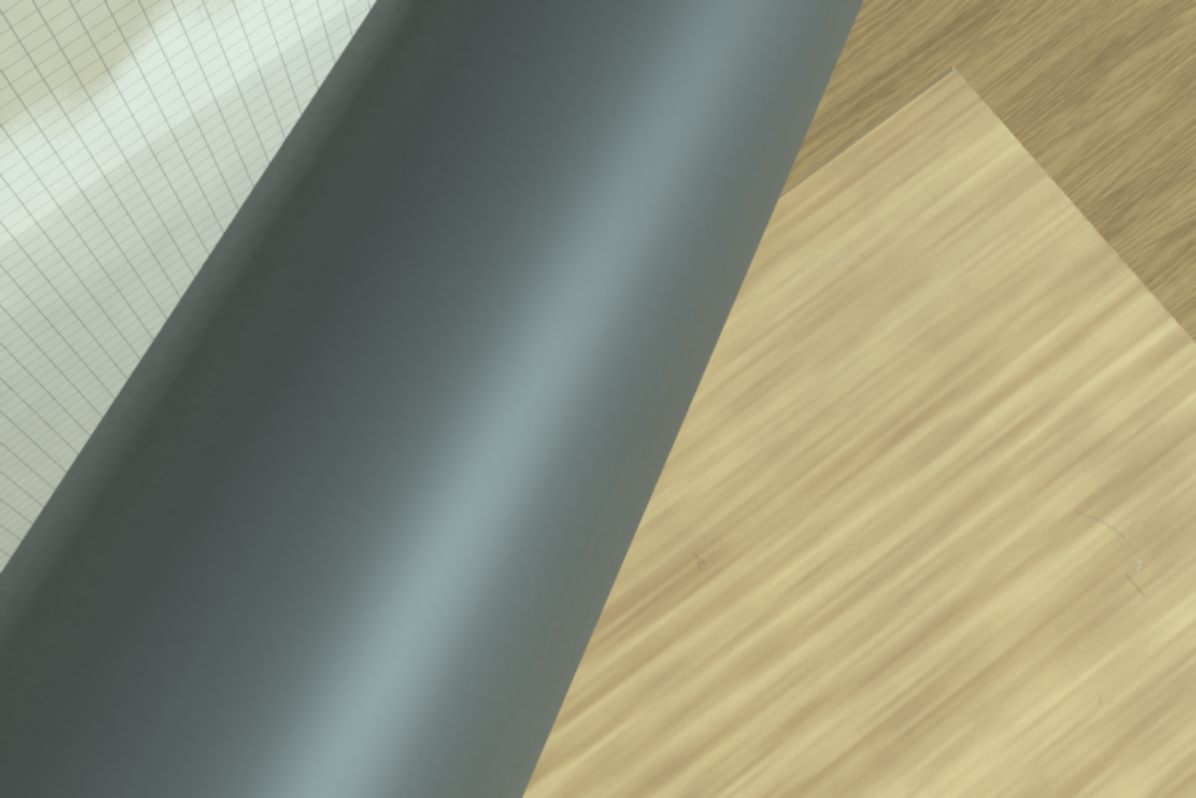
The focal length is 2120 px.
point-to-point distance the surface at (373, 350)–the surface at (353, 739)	4 centimetres
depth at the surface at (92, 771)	16 centimetres
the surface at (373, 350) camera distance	19 centimetres
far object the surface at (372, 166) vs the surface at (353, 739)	The surface at (372, 166)
